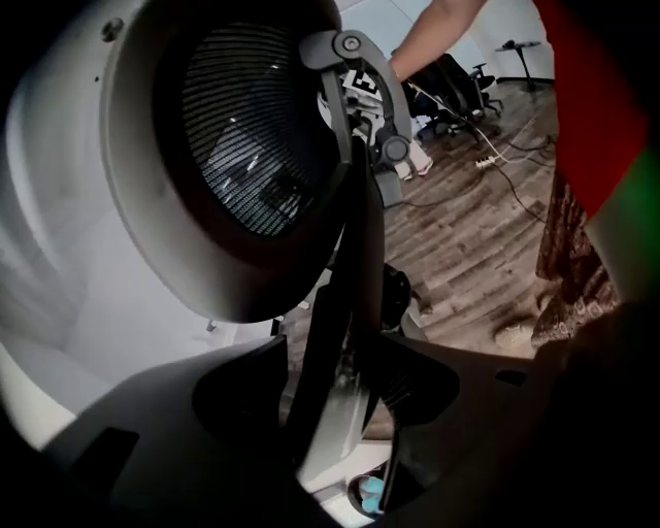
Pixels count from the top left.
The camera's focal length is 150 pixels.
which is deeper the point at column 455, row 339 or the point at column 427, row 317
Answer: The point at column 427, row 317.
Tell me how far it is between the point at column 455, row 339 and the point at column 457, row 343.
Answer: About 2.6 cm.
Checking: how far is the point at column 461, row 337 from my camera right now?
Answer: About 66.5 cm.
